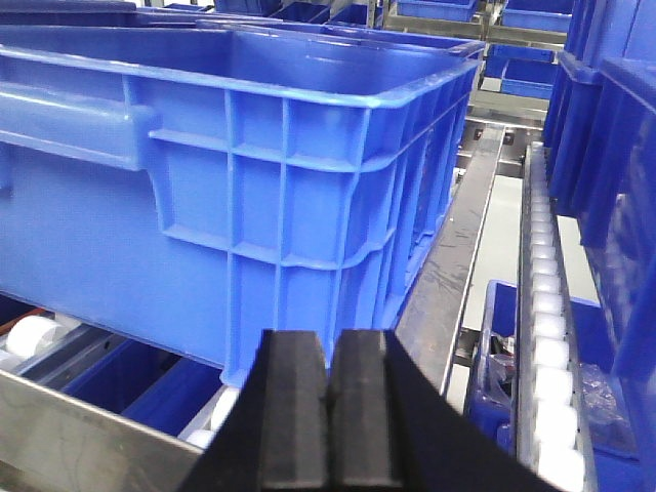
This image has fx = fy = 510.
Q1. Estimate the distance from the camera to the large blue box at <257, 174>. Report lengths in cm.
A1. 23.1 cm

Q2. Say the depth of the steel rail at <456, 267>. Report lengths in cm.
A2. 42.4 cm

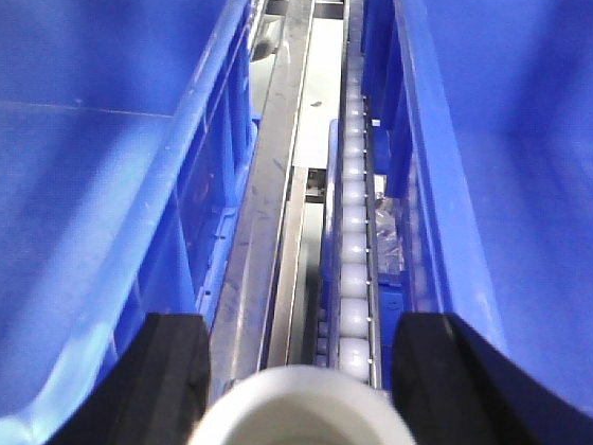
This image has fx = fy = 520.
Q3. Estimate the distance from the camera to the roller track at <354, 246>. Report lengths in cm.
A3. 46.2 cm

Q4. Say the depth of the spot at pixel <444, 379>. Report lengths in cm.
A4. 9.0 cm

